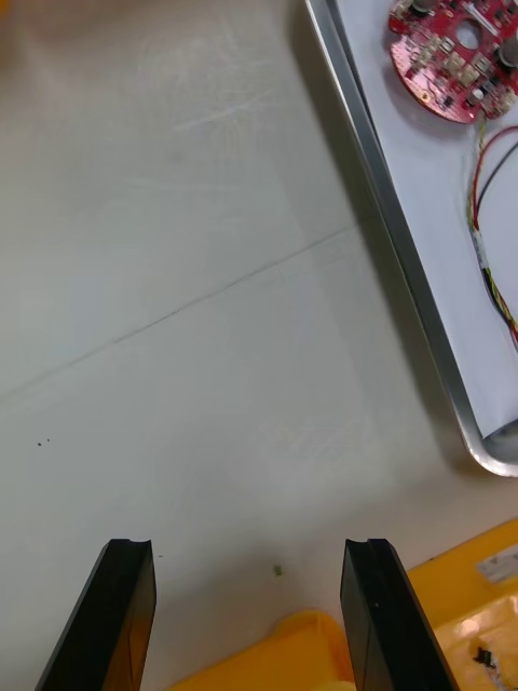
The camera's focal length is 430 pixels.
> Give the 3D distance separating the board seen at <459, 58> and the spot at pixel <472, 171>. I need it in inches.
2.5 in
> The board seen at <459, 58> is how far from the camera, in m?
0.250 m
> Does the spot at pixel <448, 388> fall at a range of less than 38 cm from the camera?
Yes
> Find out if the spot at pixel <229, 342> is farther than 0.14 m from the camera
Yes
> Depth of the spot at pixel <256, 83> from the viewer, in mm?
251 mm
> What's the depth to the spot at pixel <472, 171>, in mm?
266 mm
